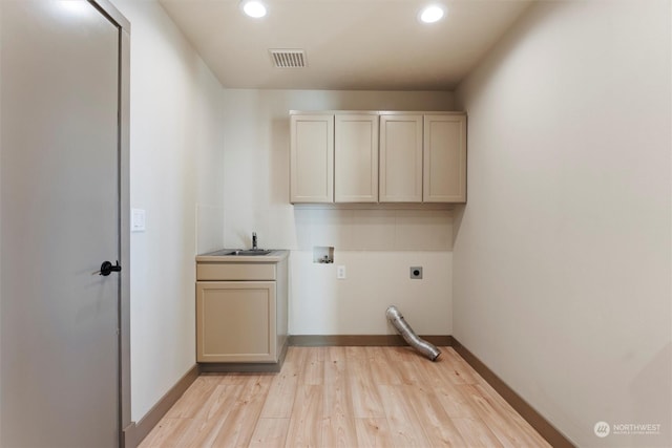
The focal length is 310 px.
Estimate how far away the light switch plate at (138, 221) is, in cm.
165.0
